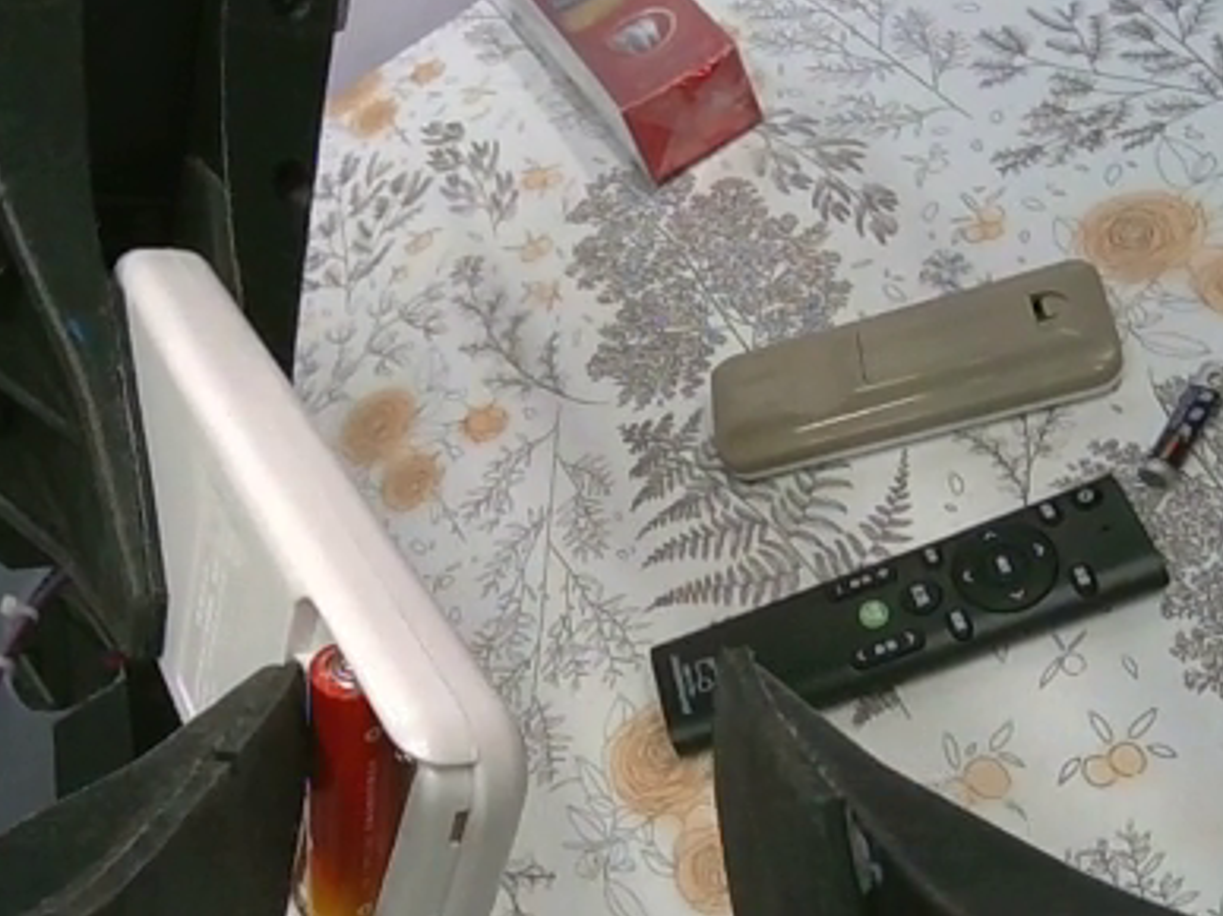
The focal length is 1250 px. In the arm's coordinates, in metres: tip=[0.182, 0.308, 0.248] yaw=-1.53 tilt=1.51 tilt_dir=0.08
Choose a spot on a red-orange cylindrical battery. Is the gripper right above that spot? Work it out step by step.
Red-orange cylindrical battery: pixel (365, 772)
Spot straight below the gripper: (511, 691)
Error right in the picture ≈ -0.013 m
Error up in the picture ≈ -0.012 m
Picture right, in the arm's axes = (cos(yaw), sin(yaw)) = (cos(-1.53), sin(-1.53)) = (0.041, -0.999)
Picture up, in the arm's axes = (-sin(yaw), cos(yaw)) = (0.999, 0.041)
Move = error right × picture right + error up × picture up = -0.013 × (0.041, -0.999) + (-0.012) × (0.999, 0.041) = (-0.013, 0.012) m
Target = tip + move = (0.182, 0.308) + (-0.013, 0.012) = (0.169, 0.320) m
Distance to move = √((-0.013)² + 0.012²) = 0.018 m
Lined up (within 0.02 m)? 0.018 < 0.02, so yes
